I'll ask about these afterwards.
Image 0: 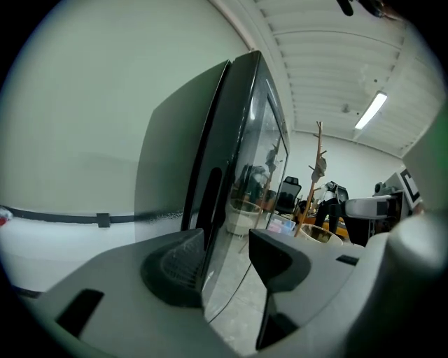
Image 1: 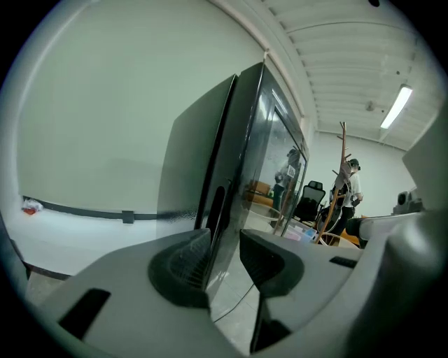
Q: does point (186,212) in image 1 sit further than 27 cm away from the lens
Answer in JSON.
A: {"answer": false}
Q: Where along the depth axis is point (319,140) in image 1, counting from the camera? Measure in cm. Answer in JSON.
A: {"answer_cm": 247}
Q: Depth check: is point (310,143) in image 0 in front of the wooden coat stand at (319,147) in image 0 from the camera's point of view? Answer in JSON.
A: {"answer": false}
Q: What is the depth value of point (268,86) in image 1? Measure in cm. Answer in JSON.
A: {"answer_cm": 10}
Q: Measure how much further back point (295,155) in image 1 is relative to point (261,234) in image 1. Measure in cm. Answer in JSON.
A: {"answer_cm": 11}
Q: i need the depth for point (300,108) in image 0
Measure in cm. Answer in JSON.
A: {"answer_cm": 210}
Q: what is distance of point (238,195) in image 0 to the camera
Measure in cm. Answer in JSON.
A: {"answer_cm": 10}
